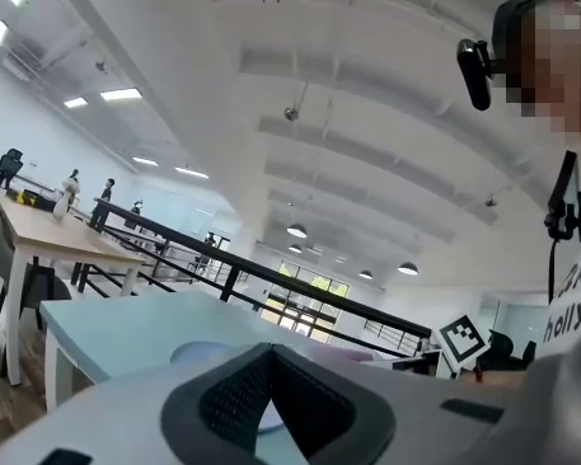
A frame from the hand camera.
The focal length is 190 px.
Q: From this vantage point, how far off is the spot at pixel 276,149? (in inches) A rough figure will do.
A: roughly 180 inches
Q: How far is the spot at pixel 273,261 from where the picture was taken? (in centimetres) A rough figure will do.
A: roughly 660 centimetres
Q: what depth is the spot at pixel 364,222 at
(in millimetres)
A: roughly 6092 millimetres
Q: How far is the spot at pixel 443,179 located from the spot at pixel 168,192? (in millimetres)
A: roughly 7319 millimetres
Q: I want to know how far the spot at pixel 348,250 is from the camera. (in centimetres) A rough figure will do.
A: roughly 679 centimetres
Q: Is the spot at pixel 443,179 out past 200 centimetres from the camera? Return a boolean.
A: true
